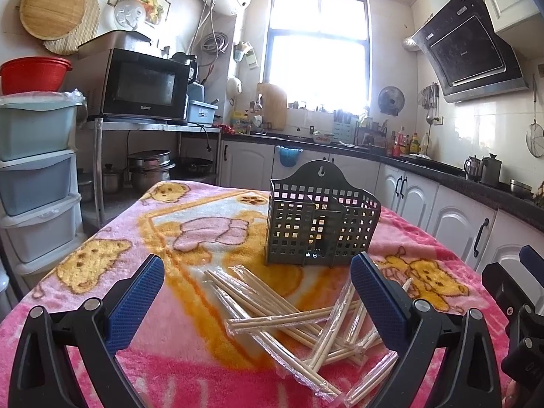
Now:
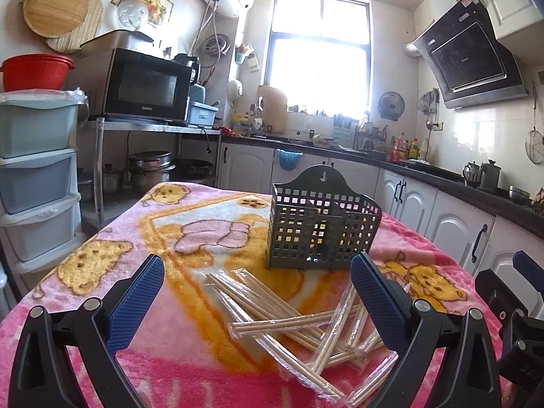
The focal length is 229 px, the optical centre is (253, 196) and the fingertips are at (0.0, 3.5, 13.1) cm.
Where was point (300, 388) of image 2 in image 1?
[297, 385]
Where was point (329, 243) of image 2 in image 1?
[328, 238]
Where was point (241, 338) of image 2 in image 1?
[237, 335]
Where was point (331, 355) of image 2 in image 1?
[329, 351]
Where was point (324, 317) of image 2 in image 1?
[322, 313]
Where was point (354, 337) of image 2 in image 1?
[353, 333]
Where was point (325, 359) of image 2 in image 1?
[323, 356]
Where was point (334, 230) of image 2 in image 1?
[332, 225]
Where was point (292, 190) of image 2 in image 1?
[290, 186]
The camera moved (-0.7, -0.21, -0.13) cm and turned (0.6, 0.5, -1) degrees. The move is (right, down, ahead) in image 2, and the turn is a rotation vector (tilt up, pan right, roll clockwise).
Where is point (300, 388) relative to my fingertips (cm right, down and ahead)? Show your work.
Match in image 1: (297, 385)
Lens distortion: too large to triangulate
Depth ~ 14.4 cm
Right of the camera ~ 4.1 cm
Down from the camera ~ 16.9 cm
Offset = (right, down, depth) - fingertips = (4.1, 16.9, 14.4) - (0.0, 3.5, 13.1) = (4.1, 13.4, 1.3) cm
Would closing now pinch that exact spot? no
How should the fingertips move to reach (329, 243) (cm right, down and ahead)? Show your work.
Match in image 1: (328, 238)
Lens distortion: small
Corrected for the turn = (328, 238) rotated by (-0.6, -0.5, 1) degrees = (325, 242)
Disparity in x = 325 - 329 = -4 px, too small to triangulate
Depth ~ 33.6 cm
Right of the camera ~ 11.9 cm
Down from the camera ~ 7.3 cm
Offset = (right, down, depth) - fingertips = (11.9, 7.3, 33.6) - (0.0, 3.5, 13.1) = (11.9, 3.8, 20.5) cm
Would closing now pinch that exact spot? no
